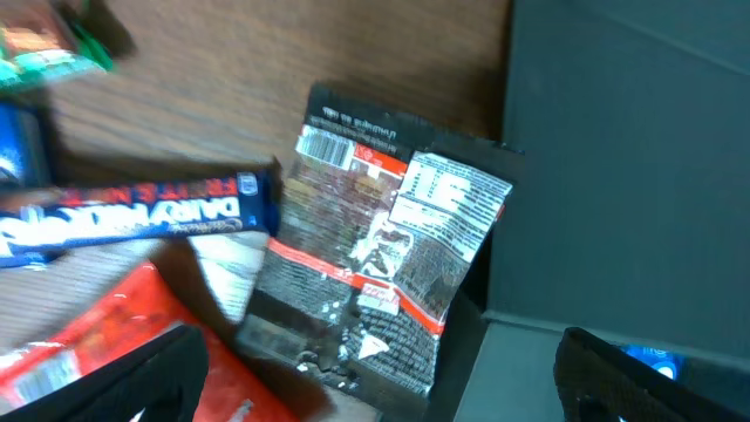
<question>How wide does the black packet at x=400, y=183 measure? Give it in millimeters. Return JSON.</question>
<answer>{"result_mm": 100}</answer>
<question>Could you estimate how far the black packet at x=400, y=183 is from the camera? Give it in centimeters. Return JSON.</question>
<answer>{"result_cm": 19.3}</answer>
